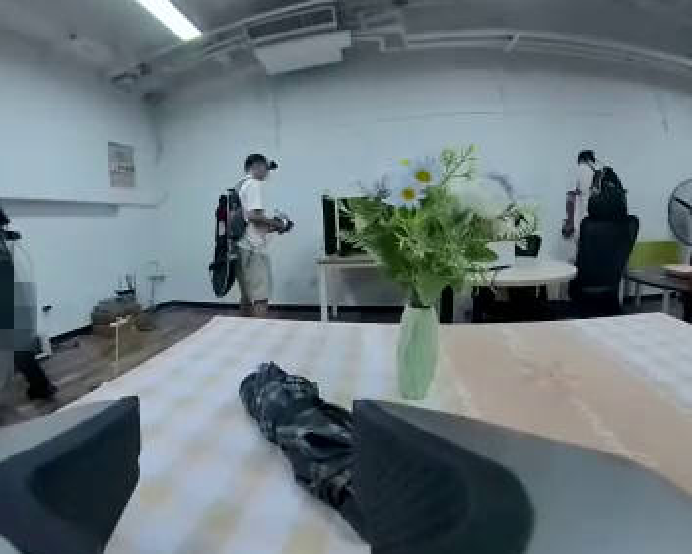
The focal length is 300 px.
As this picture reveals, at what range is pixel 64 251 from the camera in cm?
189.0

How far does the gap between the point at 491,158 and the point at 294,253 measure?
2.081m

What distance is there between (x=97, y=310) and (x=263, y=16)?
310.5cm

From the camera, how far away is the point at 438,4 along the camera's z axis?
86.41 inches

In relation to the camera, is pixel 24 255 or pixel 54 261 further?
pixel 54 261

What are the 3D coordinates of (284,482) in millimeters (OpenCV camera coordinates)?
(-44, 189, 247)

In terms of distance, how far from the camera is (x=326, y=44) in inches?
87.48

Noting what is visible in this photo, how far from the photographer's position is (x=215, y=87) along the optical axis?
2774 mm

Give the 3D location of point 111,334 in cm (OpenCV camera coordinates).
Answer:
(-216.9, 61.1, 224.5)

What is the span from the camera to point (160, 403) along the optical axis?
33.5cm

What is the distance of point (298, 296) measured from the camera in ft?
10.363

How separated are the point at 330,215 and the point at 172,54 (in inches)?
89.59

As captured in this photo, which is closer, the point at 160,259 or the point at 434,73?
the point at 434,73

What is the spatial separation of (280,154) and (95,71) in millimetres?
2177

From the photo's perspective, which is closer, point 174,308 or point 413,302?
point 413,302

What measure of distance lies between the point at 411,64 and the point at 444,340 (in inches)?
116.76

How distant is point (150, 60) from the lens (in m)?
2.039

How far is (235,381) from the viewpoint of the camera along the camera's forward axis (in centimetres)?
41.7

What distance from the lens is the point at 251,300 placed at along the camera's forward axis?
1.962m

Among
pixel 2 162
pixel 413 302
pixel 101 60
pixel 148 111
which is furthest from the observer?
pixel 148 111

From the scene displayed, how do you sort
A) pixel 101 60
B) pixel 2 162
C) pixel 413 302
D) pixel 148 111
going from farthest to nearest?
pixel 148 111 → pixel 101 60 → pixel 2 162 → pixel 413 302

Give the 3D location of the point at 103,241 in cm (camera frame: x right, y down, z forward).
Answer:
(-240.4, -33.4, 233.2)

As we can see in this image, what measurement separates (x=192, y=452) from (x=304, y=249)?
9.310ft
